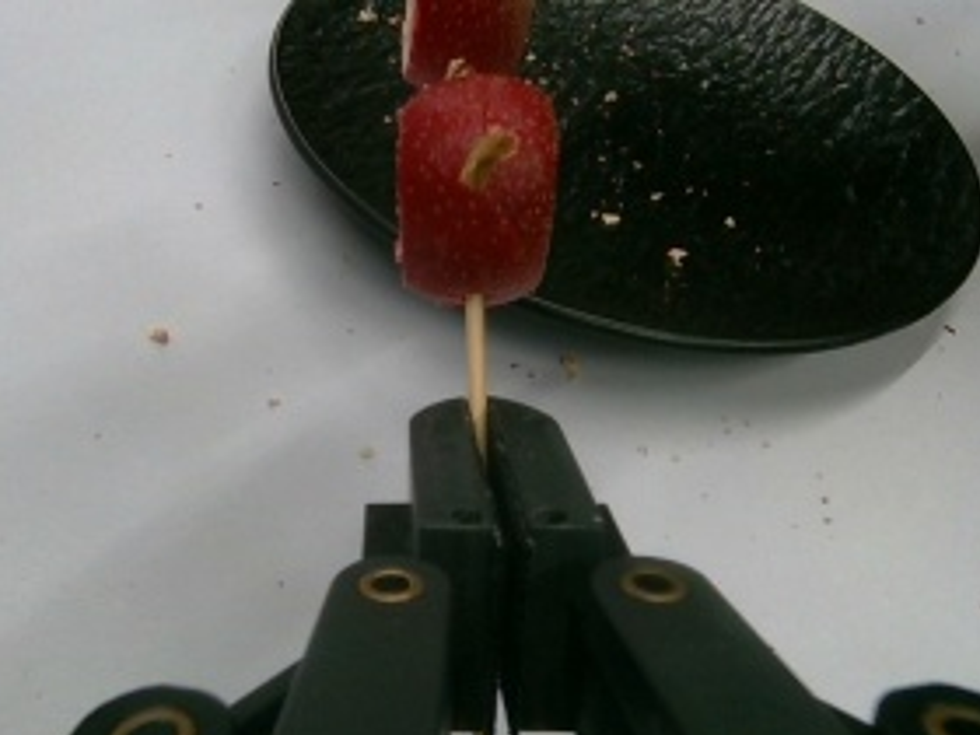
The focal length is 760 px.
> Pushing the black plate at pixel (768, 155) from its left side in the image, would it travel toward the edge or the middle of the photo?
the edge
> From the viewpoint of someone looking out from the camera, is the black plate at pixel (768, 155) on their right or left?
right
